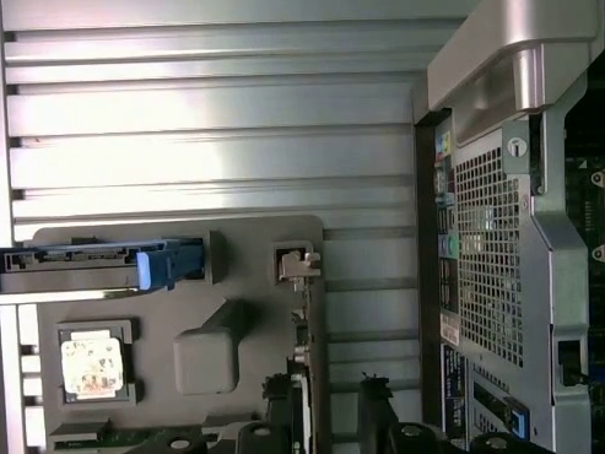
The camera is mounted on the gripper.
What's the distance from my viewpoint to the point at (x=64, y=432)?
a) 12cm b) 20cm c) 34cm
c
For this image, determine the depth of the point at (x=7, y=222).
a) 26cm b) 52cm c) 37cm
c
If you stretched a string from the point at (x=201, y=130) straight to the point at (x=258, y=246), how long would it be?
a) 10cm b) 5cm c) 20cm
a
